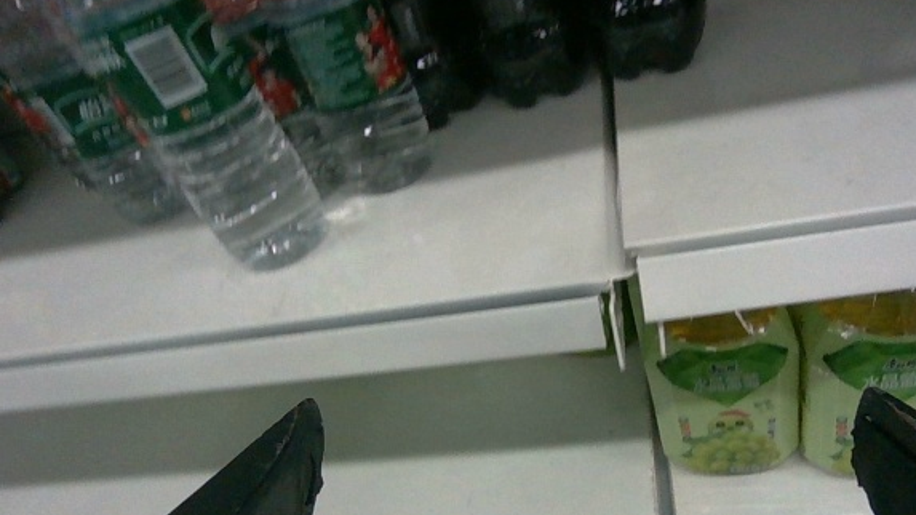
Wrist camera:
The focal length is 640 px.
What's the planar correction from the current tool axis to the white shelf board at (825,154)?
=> Right 0.138 m and down 0.039 m
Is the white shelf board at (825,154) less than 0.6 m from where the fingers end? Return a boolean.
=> True
